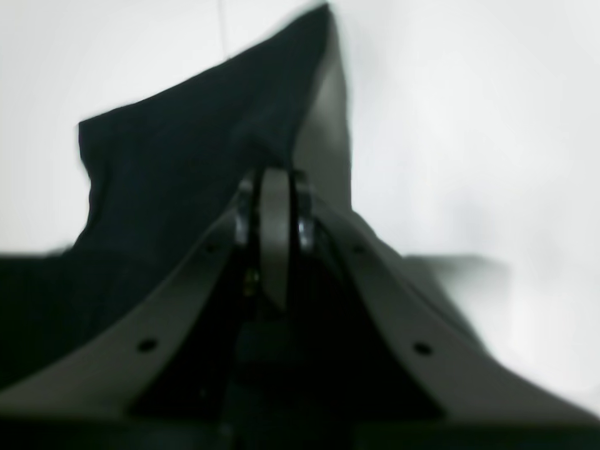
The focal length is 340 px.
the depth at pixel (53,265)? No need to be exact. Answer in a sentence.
The depth is 208 millimeters.
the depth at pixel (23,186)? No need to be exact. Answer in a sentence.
The depth is 237 millimeters.
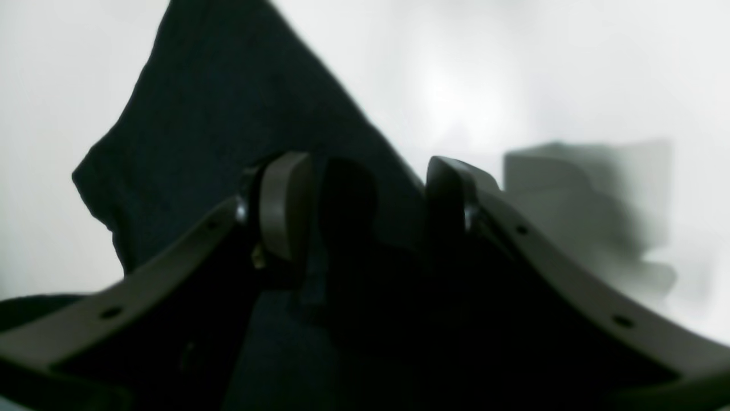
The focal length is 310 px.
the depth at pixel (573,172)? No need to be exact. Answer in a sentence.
The depth is 97 millimeters.
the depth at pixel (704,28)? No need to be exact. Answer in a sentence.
The depth is 79 millimeters.
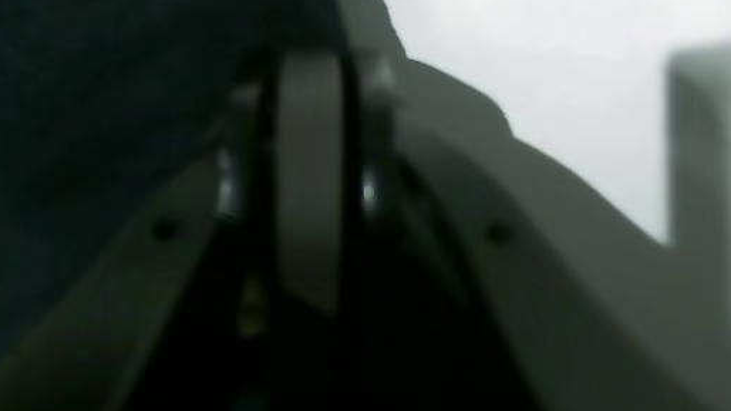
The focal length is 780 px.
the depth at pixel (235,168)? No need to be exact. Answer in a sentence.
The depth is 95 millimeters.
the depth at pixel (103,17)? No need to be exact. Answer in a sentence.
The depth is 133 millimeters.
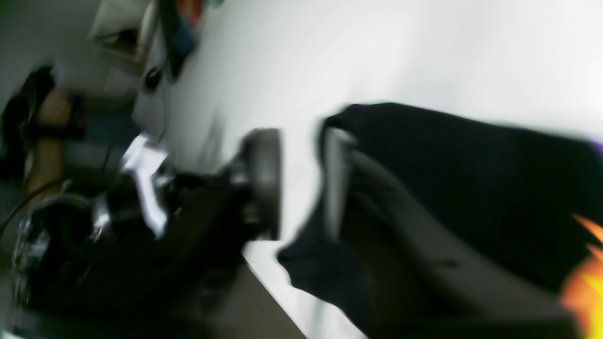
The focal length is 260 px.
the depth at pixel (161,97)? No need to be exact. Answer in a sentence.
The depth is 781 millimeters.
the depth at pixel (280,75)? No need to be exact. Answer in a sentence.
The depth is 381 millimeters.
